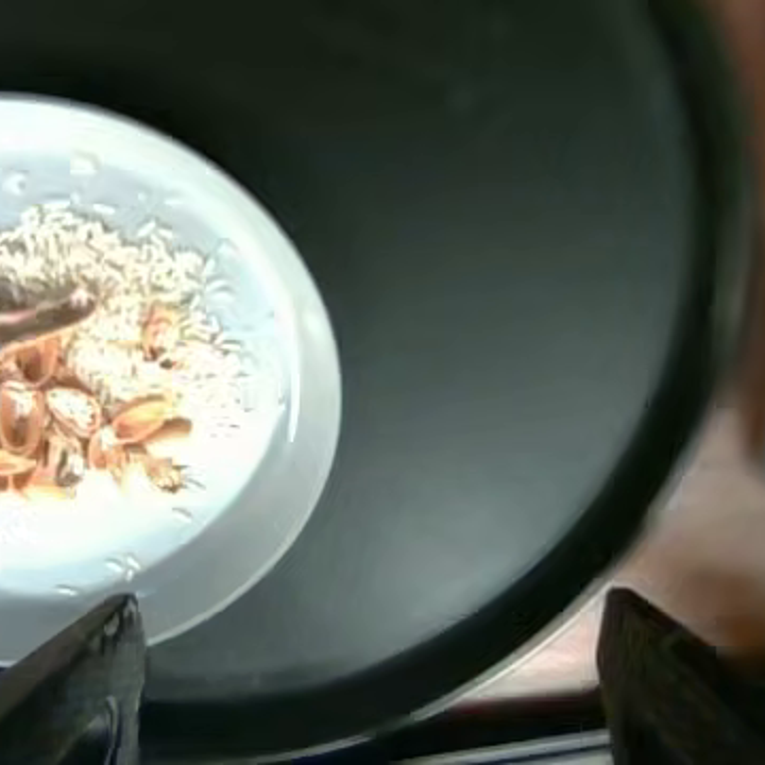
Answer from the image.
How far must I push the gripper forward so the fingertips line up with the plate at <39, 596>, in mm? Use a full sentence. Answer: Along the tool axis, the plate at <39, 596> sits beyond the tool tip by 119 millimetres.
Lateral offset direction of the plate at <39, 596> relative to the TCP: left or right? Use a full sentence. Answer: To reach the plate at <39, 596>, the hand has to go left.
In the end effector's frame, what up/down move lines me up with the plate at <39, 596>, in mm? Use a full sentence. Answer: In the gripper's frame, the vertical correction needed to align with the plate at <39, 596> is 107 millimetres down.
